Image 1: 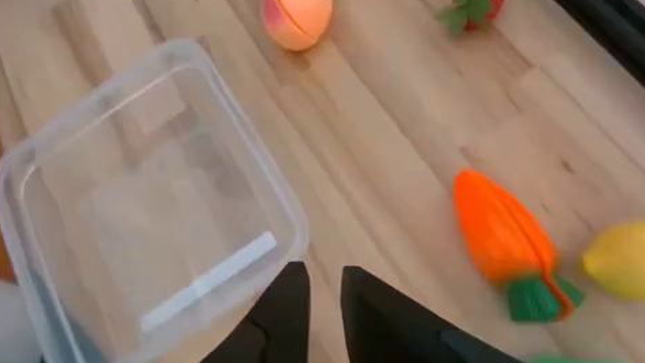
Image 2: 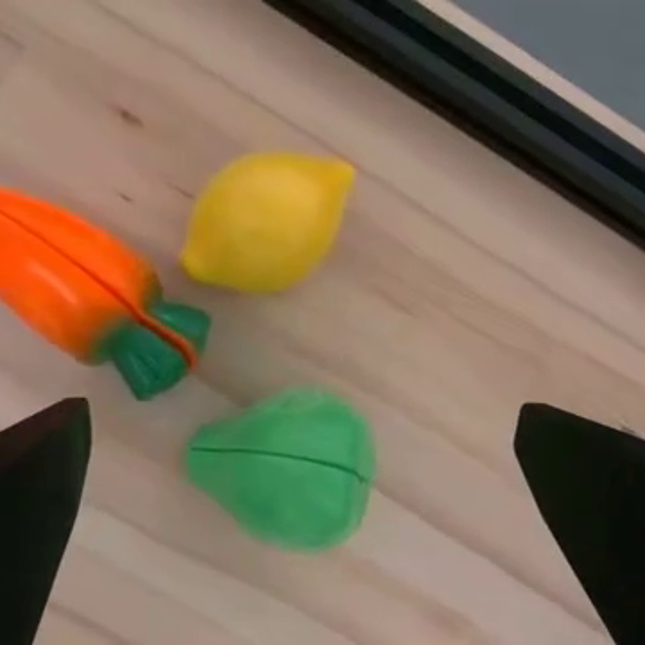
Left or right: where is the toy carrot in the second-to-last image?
right
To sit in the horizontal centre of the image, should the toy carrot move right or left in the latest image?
right
